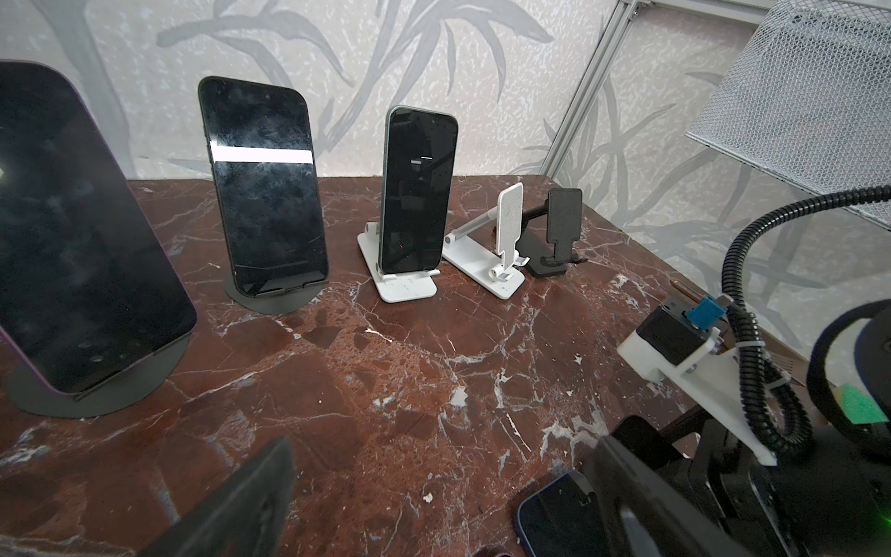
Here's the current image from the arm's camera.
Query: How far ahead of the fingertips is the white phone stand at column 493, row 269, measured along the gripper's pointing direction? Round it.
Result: Roughly 28cm.
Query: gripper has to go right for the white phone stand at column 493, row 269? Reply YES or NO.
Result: YES.
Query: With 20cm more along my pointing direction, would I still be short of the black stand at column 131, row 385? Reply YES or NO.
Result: NO.
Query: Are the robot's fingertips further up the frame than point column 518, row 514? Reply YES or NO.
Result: YES.
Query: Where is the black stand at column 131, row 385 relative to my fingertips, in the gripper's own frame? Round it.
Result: It's 21cm left, 7cm down and 9cm forward in the gripper's frame.
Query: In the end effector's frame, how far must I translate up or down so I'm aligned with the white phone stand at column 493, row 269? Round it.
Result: Shift 8cm down.
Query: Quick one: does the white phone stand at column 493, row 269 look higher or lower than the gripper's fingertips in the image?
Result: In the image, the white phone stand at column 493, row 269 appears higher than the gripper's fingertips.
